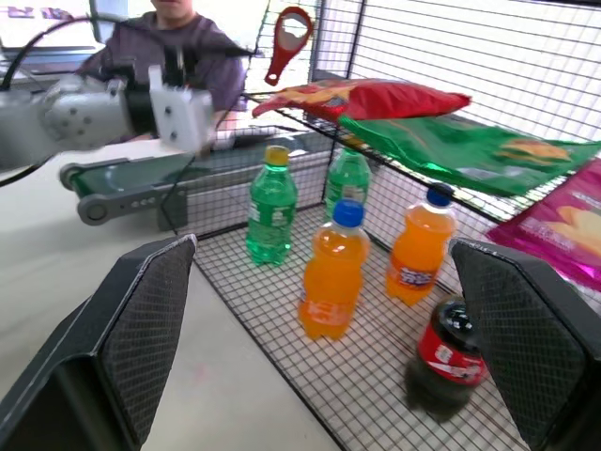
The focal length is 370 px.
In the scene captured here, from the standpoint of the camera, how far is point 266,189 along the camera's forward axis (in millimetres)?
433

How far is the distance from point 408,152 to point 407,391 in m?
0.23

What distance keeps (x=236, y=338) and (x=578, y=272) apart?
1.002 feet

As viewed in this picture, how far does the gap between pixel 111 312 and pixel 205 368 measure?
1.064 feet

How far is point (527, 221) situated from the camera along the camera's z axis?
222 millimetres

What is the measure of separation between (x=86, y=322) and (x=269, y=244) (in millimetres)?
403

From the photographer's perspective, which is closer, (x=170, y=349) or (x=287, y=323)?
(x=170, y=349)

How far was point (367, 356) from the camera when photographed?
0.39m

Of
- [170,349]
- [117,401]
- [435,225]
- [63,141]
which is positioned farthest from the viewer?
[435,225]

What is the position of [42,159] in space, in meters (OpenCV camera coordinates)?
(-0.204, -0.052, 0.299)

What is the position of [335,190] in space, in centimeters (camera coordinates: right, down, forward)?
(5.6, -4.6, 50.6)

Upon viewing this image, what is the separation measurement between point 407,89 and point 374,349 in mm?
275

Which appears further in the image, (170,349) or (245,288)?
(245,288)

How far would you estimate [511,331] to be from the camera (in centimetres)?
7.5

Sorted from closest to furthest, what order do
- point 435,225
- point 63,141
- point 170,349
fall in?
point 170,349 → point 63,141 → point 435,225

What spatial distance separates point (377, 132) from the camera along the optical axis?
277mm

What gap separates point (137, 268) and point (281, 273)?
41.6cm

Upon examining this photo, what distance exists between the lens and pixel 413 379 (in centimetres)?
33.7

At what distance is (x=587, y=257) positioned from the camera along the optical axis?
0.19 meters

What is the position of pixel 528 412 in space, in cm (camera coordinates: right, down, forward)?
(4.4, 3.6, 6.9)

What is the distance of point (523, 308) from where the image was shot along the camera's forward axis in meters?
0.07

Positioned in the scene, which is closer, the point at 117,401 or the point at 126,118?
the point at 117,401

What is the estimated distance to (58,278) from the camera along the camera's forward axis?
1.421 feet
